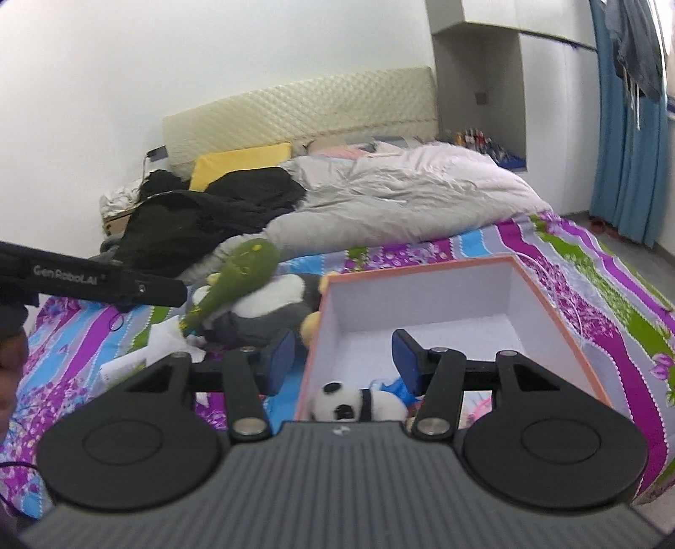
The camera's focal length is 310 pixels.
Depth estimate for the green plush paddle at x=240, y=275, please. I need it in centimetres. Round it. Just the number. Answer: 51
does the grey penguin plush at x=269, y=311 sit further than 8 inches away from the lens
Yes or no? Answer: Yes.
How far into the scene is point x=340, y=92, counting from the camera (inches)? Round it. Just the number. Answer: 70
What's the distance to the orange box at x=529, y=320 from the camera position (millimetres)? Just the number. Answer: 402
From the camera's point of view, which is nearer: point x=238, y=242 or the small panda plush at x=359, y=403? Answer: small panda plush at x=359, y=403
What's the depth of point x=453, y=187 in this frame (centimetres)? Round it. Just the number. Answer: 97
